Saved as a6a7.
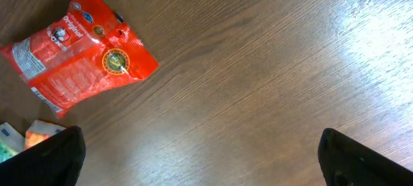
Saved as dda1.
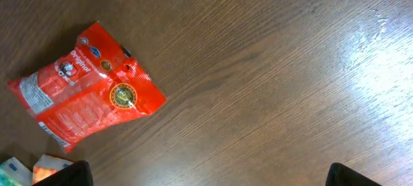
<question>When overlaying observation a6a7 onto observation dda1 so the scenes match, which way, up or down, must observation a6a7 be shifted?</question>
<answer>down</answer>
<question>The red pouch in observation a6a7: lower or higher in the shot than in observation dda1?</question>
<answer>higher</answer>
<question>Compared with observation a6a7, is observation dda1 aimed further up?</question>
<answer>yes</answer>
